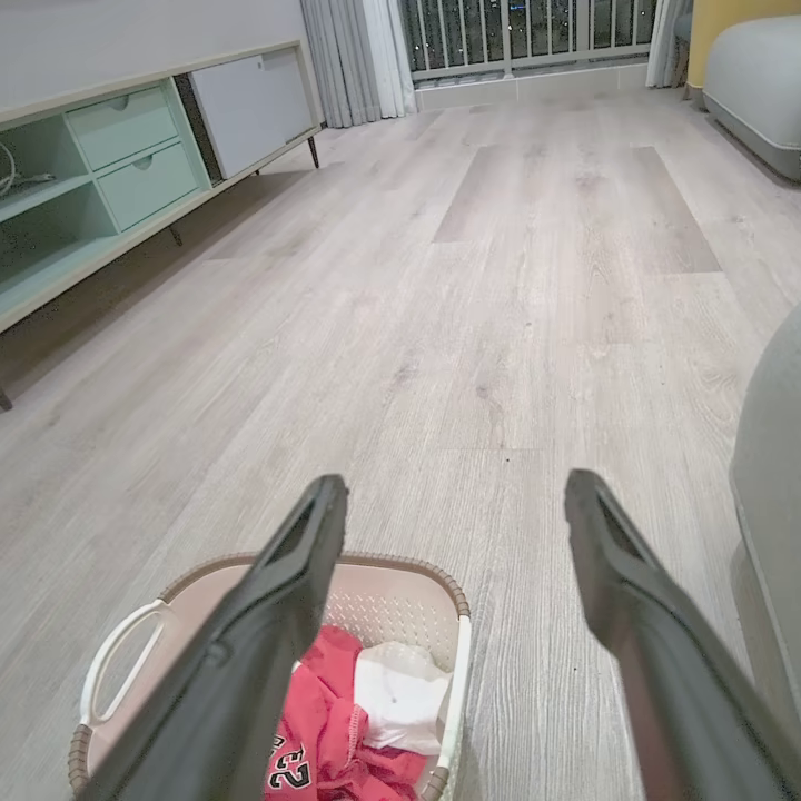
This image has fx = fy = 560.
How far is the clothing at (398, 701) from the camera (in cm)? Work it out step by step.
Real size ≈ 8.9 cm
Opposite edges: (392, 747), (406, 645)
Size in the image = √((406 − 392)² + (747 − 645)²) = 103 px
Depth = focal length × real size / size in the image = 560 × 8.9 / 103 = 48.4 cm
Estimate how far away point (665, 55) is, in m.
3.365
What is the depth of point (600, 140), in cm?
247.4
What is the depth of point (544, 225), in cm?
168.2
